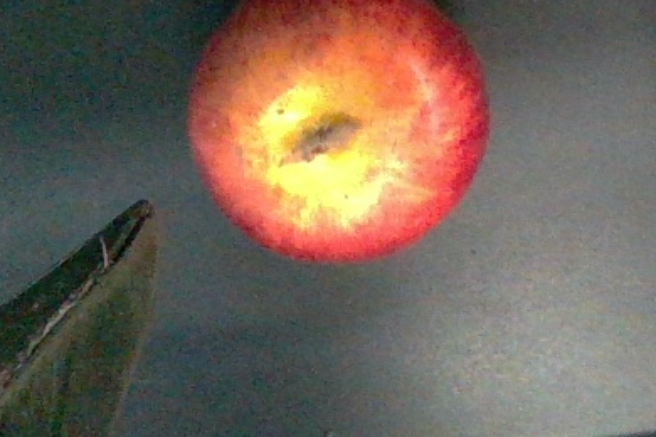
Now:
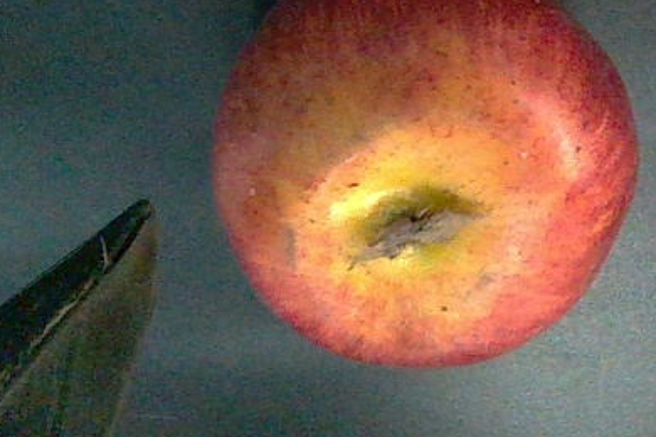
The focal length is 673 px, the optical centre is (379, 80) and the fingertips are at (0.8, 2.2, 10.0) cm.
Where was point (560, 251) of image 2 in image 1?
[421, 151]
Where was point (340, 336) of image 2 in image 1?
[277, 227]
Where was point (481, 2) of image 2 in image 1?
out of view
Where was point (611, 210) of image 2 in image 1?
[459, 127]
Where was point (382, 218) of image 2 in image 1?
[300, 134]
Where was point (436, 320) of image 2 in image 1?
[342, 207]
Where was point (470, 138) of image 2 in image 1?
[354, 74]
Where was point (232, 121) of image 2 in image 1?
[200, 80]
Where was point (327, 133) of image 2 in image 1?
[261, 77]
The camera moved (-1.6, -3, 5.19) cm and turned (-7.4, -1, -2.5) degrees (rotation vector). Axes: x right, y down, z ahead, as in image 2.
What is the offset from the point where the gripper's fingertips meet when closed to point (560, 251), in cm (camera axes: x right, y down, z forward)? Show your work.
In image 1: (421, 151)
Lens distortion: small
Without the rotation = (421, 151) rotated by (7.4, 1, 2.5) degrees = (431, 66)
Disparity in y = 66 - 251 = -185 px
Pixels from centre = 66 - 80 = -14 px
Depth = (focal length × move down - pixels from centre × move ahead) / disparity = (673 × (-3) - (-14) × 5.19) / (-185) = (-2019 - (-72.66)) / (-185) = -1946.34 / (-185) = 10.5 cm
Right of the camera = (x - centre x) × depth / focal length = (560 - 379) × 10.5 / 673 = 2.8 cm
Down from the camera = (y - centre y) × depth / focal length = (251 - 80) × 10.5 / 673 = 2.7 cm
Offset = (right, down, depth) - fingertips = (2.8, 2.7, 10.5) - (0.8, 2.2, 10.0) = (2.0, 0.5, 0.5) cm
Between the fingers? maybe
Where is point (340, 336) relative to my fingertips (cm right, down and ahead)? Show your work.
In image 1: (277, 227)
Lens distortion: small
Without the rotation = (277, 227) rotated by (7.4, 1, 2.5) degrees = (287, 134)
Disparity in y = 134 - 336 = -202 px
Pixels from centre = 134 - 80 = 54 px
Depth = (focal length × move down - pixels from centre × move ahead) / disparity = (673 × (-3) - 54 × 5.19) / (-202) = (-2019 - 280.26) / (-202) = -2299.26 / (-202) = 11.4 cm
Right of the camera = (x - centre x) × depth / focal length = (340 - 379) × 11.4 / 673 = -0.7 cm
Down from the camera = (y - centre y) × depth / focal length = (336 - 80) × 11.4 / 673 = 4.3 cm
Offset = (right, down, depth) - fingertips = (-0.7, 4.3, 11.4) - (0.8, 2.2, 10.0) = (-1.5, 2.1, 1.4) cm
Between the fingers? no
